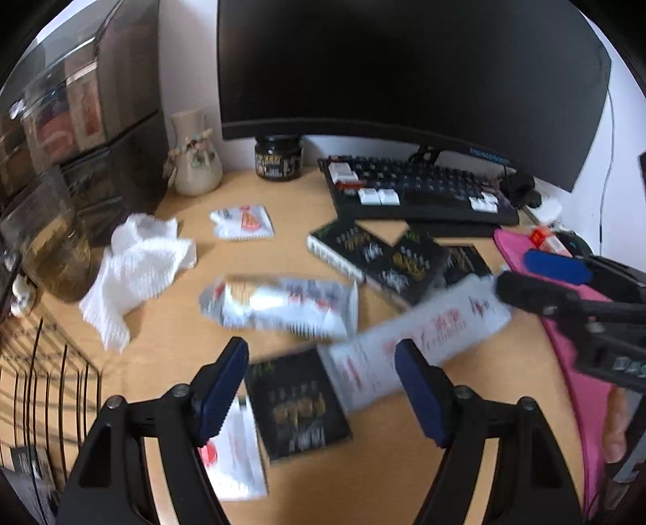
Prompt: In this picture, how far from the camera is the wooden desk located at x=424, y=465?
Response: roughly 11.2 centimetres

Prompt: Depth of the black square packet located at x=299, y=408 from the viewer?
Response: roughly 11.9 centimetres

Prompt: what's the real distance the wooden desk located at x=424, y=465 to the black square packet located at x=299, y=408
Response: roughly 9.1 centimetres

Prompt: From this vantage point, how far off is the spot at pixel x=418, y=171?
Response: roughly 30.5 centimetres

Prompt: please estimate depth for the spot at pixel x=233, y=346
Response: roughly 10.0 centimetres

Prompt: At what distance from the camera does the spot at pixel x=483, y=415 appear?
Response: roughly 5.6 centimetres

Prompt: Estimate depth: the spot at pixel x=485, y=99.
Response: roughly 15.4 centimetres

